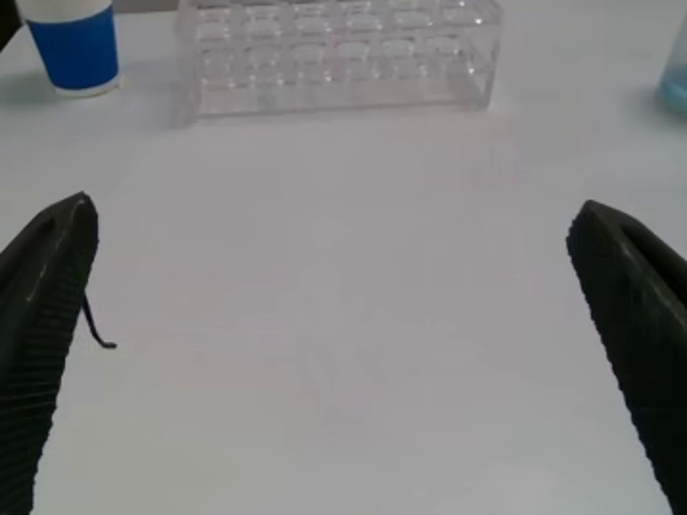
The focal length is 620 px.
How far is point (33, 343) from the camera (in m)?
0.088
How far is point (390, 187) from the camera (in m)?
0.408
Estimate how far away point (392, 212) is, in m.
0.389
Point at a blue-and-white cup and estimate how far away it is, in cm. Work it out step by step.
Location: (70, 20)
Endpoints: (31, 33), (112, 26)
Apparent size = √((112 − 31)² + (33 − 26)²) = 81 px
True size ≈ 6.3 cm
Distance = focal length × true size / apparent size = 620 × 6.3 / 81 = 48.2 cm
